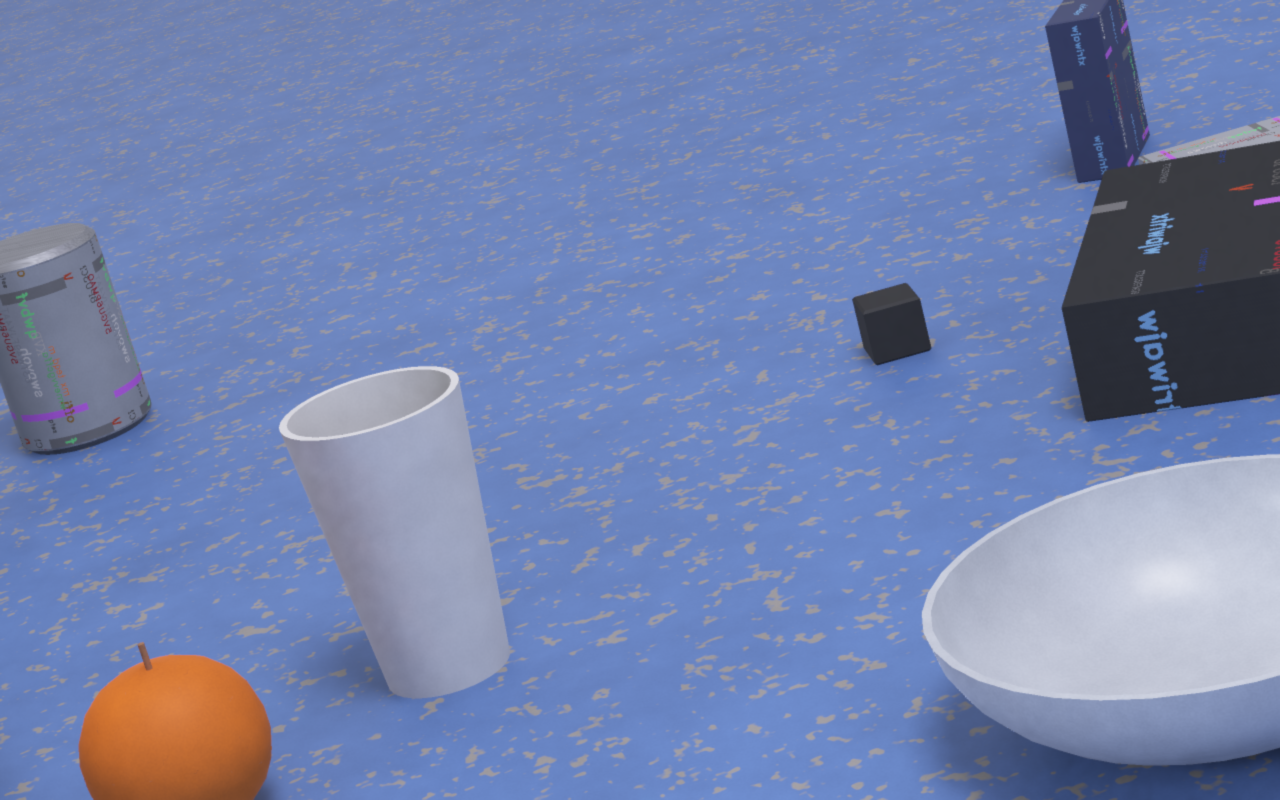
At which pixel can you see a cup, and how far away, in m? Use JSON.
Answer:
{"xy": [405, 524], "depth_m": 1.033}

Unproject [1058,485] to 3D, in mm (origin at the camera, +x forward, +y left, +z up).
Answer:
(1105, -168, -34)

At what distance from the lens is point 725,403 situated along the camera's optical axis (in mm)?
1300

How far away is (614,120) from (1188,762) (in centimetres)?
113.5

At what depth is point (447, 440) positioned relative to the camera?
3.396 feet

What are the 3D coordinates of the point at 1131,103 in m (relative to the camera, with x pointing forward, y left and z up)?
(1.506, -0.268, 0.162)

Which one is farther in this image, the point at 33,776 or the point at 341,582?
the point at 341,582

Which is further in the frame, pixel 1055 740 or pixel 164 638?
pixel 164 638

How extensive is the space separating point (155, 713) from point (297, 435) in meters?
0.138

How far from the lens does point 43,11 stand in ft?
10.458

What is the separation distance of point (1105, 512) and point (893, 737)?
11.3 centimetres

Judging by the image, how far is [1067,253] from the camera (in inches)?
54.42

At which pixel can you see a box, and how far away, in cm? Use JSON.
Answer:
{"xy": [1097, 85], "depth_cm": 146.7}

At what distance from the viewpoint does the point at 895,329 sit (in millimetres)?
1290

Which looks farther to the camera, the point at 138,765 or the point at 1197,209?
the point at 1197,209

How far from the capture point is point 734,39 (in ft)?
6.793

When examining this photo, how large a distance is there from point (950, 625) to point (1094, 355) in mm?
262

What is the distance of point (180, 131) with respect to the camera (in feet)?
7.491

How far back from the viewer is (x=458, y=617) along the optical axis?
1.054 metres
